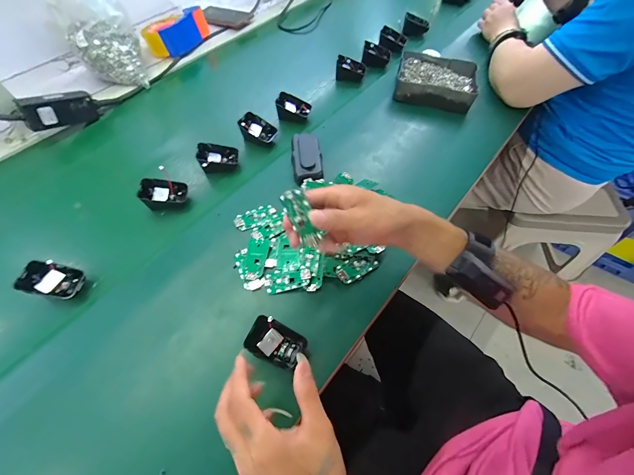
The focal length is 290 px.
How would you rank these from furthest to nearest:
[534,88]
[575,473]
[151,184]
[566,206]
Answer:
[566,206]
[534,88]
[151,184]
[575,473]

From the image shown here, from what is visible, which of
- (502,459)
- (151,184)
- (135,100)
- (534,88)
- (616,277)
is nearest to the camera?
(502,459)

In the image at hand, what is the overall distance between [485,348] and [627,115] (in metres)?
0.583

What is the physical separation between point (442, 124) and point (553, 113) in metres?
0.269

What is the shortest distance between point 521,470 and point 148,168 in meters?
0.848

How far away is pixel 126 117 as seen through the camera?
2.075 feet

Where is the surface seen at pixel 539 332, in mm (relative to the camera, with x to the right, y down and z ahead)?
(271, 116, 355)

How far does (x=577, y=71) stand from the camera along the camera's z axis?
0.525 m

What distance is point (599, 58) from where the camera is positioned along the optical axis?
494 mm

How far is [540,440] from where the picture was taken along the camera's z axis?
0.394 metres

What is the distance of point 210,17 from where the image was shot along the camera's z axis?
862 millimetres

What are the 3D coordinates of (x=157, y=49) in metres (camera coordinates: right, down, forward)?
(-0.379, -0.446, 0.692)

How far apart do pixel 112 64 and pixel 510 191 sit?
967 mm

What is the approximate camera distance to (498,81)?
0.604m

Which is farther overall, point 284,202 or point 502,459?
point 502,459

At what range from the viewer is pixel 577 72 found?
526mm

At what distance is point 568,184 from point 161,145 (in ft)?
3.182

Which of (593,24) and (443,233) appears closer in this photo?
(443,233)

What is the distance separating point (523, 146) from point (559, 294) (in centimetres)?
50.2

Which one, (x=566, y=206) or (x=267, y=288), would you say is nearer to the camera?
(x=267, y=288)

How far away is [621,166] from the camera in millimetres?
617

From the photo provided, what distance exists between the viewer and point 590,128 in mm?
592

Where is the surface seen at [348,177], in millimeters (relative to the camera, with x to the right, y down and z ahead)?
(54, -103, 499)
